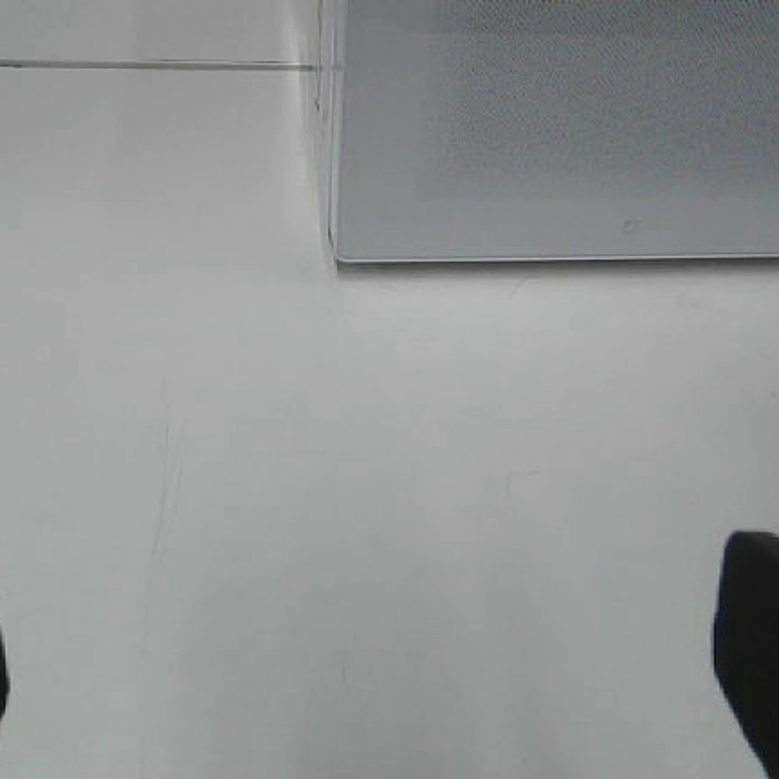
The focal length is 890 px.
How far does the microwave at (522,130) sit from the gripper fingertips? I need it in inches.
Around 15.5 inches
